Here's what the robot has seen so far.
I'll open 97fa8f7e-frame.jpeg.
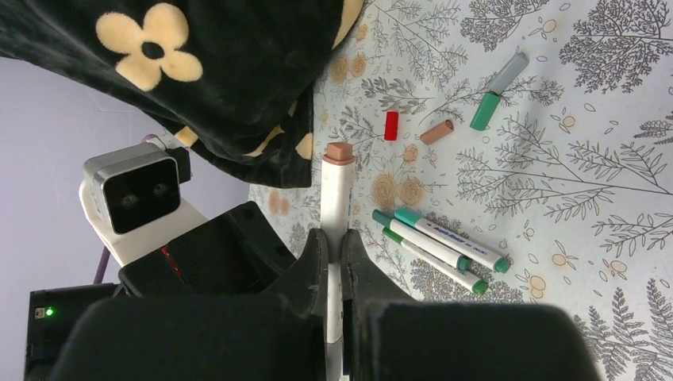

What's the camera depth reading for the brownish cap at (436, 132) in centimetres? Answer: 31.5 centimeters
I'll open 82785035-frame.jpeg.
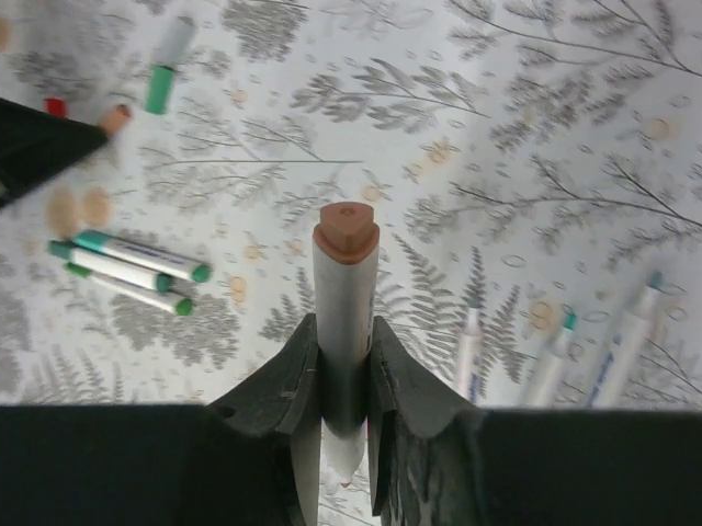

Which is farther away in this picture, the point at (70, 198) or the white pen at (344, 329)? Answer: the point at (70, 198)
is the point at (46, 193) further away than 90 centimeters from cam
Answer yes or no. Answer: no
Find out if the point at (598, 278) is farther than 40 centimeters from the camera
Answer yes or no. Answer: no
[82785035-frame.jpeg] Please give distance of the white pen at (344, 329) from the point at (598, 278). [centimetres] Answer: 16.1 centimeters
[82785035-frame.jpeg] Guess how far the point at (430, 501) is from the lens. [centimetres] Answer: 5.2 centimeters
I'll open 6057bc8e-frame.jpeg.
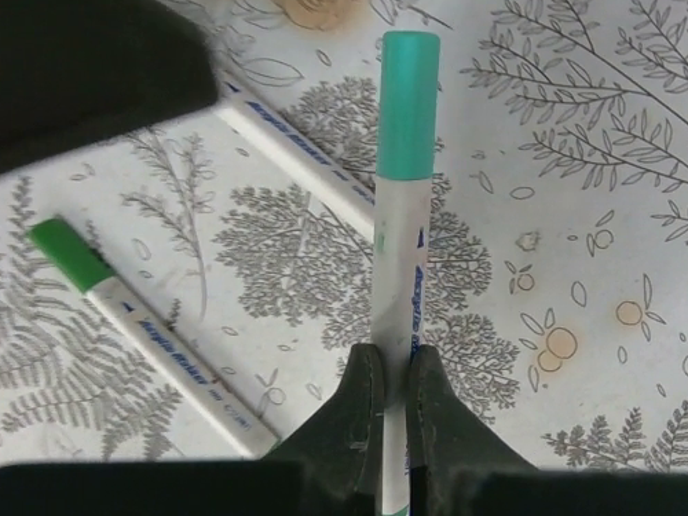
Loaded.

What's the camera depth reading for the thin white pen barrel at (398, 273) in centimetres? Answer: 13.4 centimeters
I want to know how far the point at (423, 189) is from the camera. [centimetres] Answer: 13.0 centimeters
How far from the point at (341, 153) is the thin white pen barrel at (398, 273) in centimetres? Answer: 7.9 centimeters
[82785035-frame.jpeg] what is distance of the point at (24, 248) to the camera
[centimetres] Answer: 39.8 centimeters
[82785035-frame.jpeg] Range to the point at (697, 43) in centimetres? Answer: 19.6 centimeters
